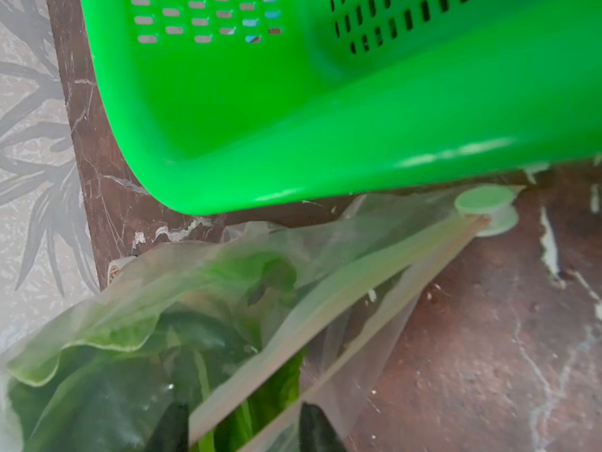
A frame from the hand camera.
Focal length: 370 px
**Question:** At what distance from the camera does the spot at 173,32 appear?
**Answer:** The spot at 173,32 sits about 5.7 inches away.

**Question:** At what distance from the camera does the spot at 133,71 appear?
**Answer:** The spot at 133,71 sits about 5.3 inches away.

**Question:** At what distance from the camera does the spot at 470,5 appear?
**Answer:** The spot at 470,5 sits about 5.2 inches away.

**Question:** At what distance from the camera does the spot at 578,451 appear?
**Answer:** The spot at 578,451 sits about 5.6 inches away.

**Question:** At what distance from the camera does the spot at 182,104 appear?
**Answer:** The spot at 182,104 sits about 5.5 inches away.

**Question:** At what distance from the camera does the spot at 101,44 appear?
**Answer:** The spot at 101,44 sits about 5.3 inches away.

